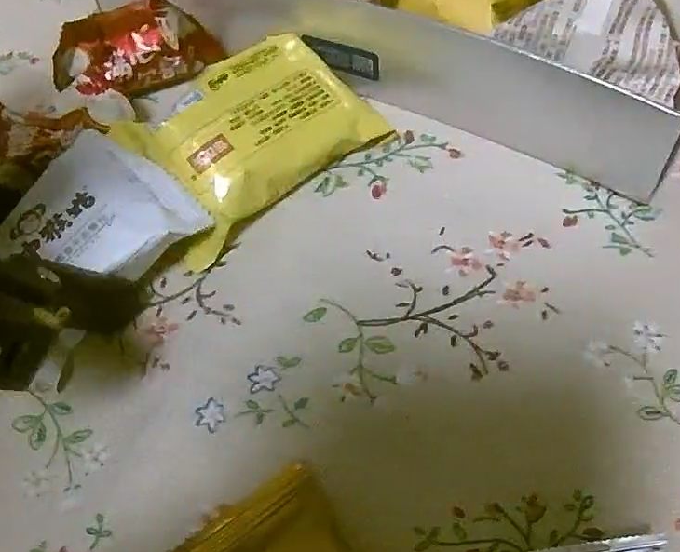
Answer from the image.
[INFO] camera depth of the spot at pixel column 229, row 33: 269 millimetres
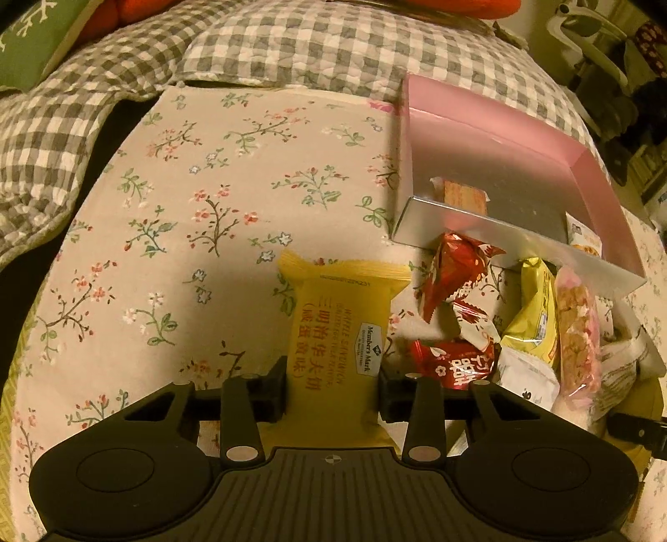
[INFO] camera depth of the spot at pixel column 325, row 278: 136 millimetres
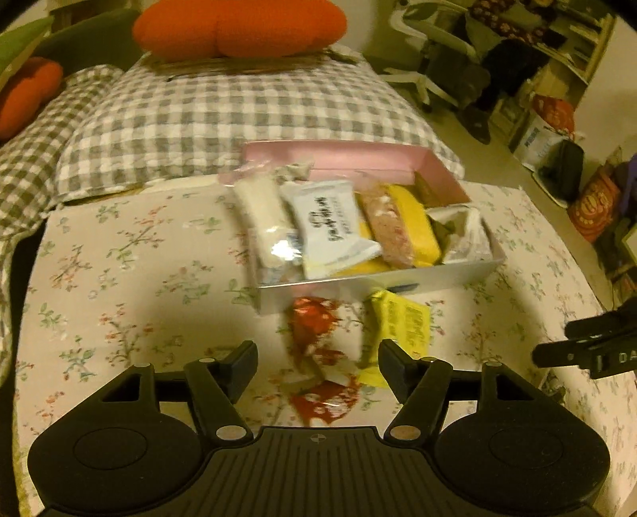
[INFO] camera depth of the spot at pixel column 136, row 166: 277 millimetres
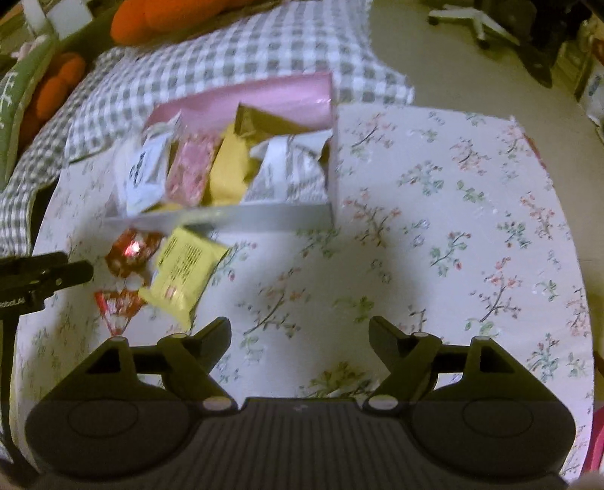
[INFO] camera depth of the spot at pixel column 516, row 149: 254 millimetres
